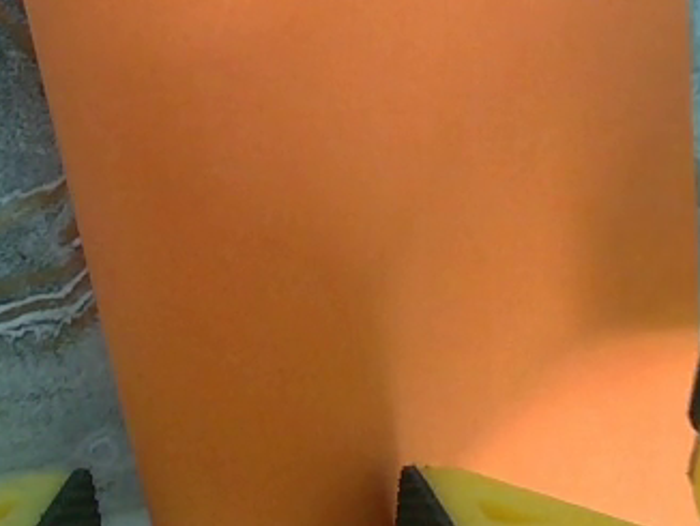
Out of the spot at <490, 65> and the spot at <187, 95>, closest to the camera is the spot at <187, 95>.
The spot at <647, 445> is at a depth of 136 mm.
Seen from the camera, the spot at <76, 344> lies at a depth of 88 mm.
